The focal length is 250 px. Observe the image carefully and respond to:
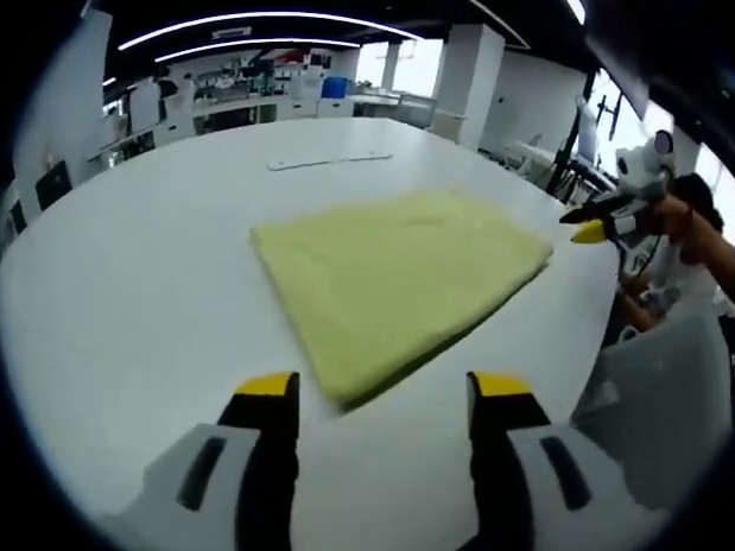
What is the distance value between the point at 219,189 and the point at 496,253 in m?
0.47

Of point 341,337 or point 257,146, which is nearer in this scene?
point 341,337

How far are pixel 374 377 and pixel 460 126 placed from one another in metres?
4.22

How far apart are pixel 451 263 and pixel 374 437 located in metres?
0.21

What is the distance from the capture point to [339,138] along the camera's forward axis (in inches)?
26.45

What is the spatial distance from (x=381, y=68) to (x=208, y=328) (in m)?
6.63

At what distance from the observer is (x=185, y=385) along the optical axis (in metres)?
0.14

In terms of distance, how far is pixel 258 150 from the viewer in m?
0.55

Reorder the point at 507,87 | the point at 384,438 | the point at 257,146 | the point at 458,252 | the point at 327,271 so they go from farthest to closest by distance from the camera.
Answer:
the point at 507,87 → the point at 257,146 → the point at 458,252 → the point at 327,271 → the point at 384,438

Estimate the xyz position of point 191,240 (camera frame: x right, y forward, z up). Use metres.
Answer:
(-0.229, 0.265, 0.044)

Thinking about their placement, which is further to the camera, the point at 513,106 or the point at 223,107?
the point at 513,106

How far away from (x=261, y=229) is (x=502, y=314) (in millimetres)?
296

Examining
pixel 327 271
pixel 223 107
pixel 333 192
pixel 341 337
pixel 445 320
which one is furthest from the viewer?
pixel 223 107

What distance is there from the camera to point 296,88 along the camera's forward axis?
1918mm

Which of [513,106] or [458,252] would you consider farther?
[513,106]

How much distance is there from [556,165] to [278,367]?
1081mm

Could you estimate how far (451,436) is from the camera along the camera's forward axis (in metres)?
0.14

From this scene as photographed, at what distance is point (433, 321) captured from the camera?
0.22 m

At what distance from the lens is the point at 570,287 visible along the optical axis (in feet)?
0.92

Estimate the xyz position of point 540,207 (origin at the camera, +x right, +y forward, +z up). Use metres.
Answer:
(0.434, 0.503, 0.172)

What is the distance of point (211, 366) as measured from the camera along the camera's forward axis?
6.28 inches

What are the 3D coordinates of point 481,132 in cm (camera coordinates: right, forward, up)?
(203.0, 364.4, 258.9)

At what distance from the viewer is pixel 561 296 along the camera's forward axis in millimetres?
266
